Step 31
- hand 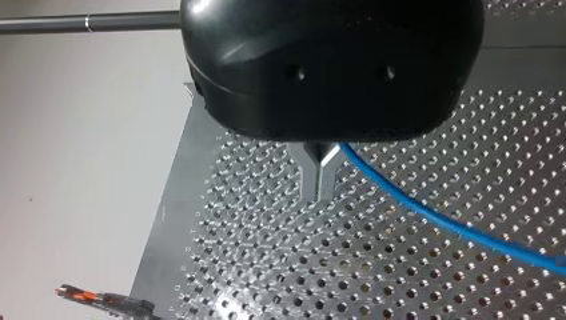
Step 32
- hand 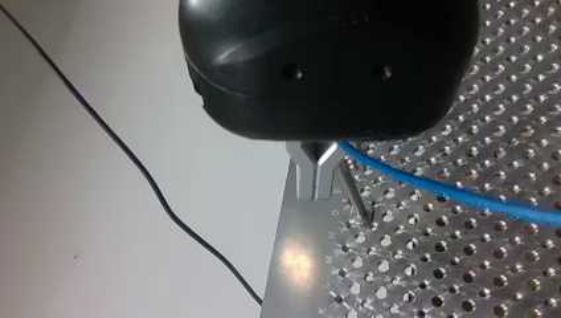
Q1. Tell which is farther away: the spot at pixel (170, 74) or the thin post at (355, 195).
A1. spot at pixel (170, 74)

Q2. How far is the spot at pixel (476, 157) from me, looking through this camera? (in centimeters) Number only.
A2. 32

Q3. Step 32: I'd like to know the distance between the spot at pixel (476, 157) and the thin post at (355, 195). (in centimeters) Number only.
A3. 11

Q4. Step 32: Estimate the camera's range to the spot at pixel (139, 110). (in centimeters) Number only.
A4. 131

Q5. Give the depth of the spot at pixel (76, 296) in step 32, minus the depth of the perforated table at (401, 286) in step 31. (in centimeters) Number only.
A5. 81

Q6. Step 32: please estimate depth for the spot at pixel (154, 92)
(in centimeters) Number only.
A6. 133

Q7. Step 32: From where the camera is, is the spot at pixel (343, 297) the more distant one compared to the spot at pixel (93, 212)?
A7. Nope

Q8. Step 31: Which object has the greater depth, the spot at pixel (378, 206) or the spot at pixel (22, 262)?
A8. spot at pixel (22, 262)

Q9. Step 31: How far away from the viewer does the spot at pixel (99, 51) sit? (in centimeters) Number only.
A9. 158

